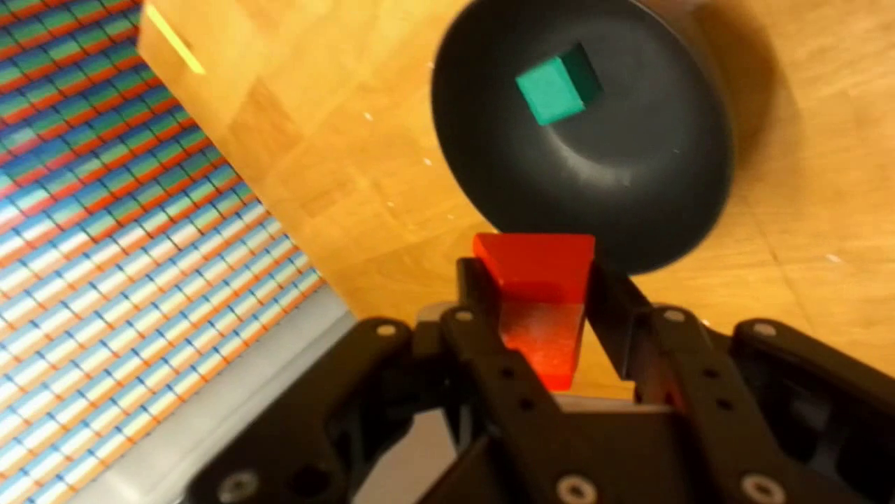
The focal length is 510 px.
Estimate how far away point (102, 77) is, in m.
0.771
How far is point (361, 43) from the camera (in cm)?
41.0
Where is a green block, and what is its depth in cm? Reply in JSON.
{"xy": [561, 85], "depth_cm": 29.3}
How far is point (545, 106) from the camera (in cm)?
30.8
